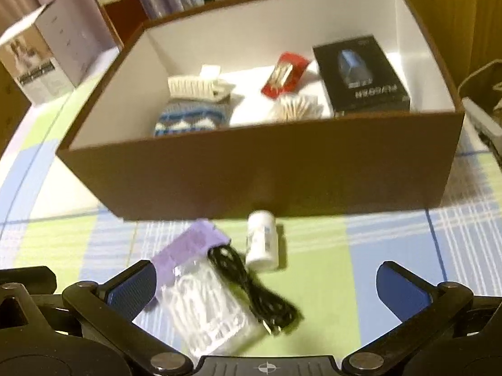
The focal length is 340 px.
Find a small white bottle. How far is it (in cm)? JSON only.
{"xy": [263, 241], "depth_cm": 27.6}
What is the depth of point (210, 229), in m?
0.321
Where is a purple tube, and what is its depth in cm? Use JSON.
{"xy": [191, 245], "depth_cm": 30.5}
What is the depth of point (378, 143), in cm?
21.7
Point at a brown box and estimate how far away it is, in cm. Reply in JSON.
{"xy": [268, 178], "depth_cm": 26.3}
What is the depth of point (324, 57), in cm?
37.0
